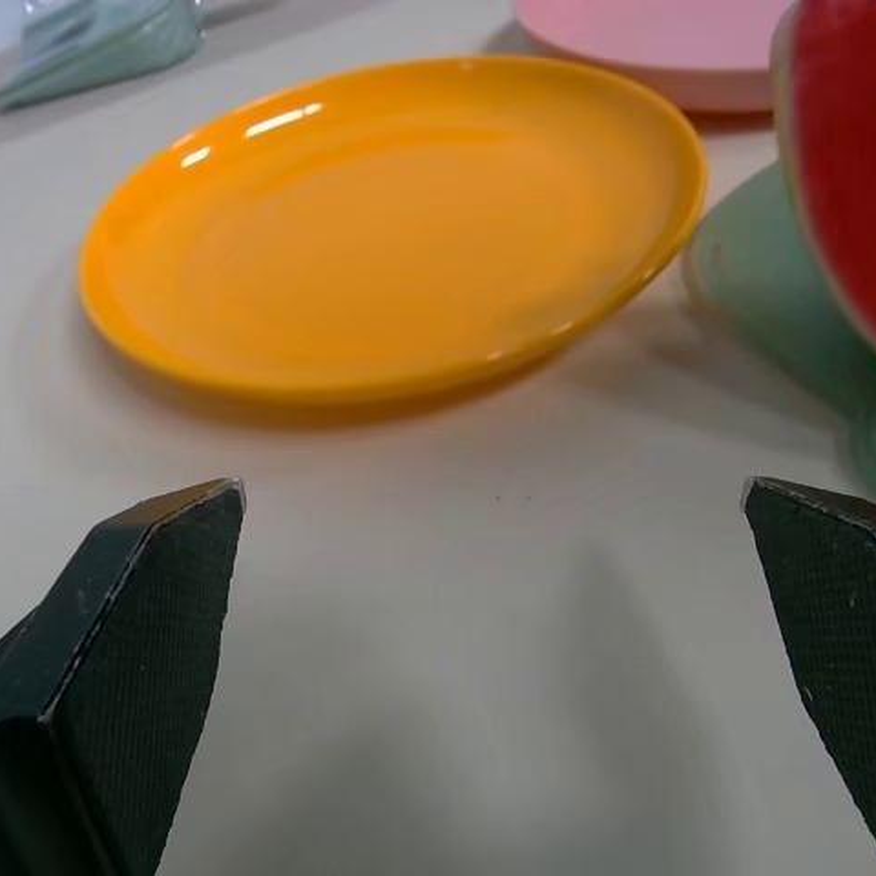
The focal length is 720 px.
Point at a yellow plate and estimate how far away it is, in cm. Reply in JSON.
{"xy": [402, 229], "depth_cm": 25.1}
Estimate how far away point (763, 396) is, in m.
0.172
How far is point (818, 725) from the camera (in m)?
0.084
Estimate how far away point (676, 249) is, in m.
0.194
